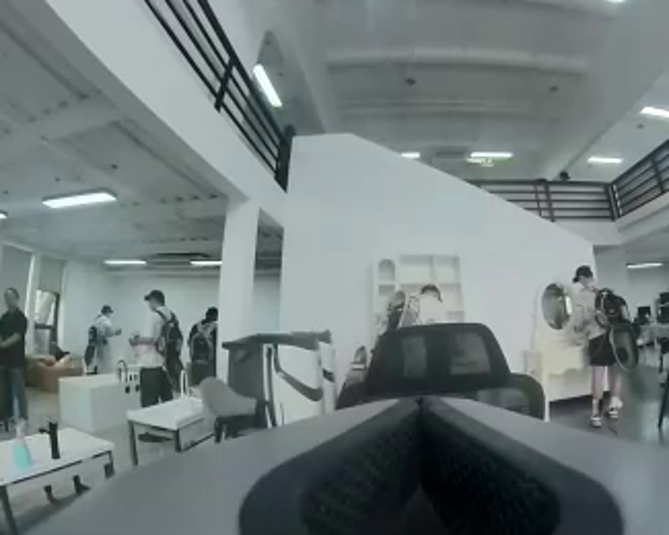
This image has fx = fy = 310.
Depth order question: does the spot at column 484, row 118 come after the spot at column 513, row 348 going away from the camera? Yep.
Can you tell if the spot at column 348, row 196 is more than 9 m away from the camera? Nope.
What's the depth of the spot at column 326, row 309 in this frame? Close to 3.79 m.
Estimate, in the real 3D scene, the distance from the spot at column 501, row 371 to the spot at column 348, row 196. Best guess: 3.56 m.
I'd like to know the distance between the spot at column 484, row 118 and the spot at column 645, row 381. The distance is about 7.09 m.
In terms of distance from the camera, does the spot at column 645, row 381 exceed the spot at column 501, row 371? Yep.
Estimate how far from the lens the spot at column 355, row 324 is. I'd say 3.68 m.
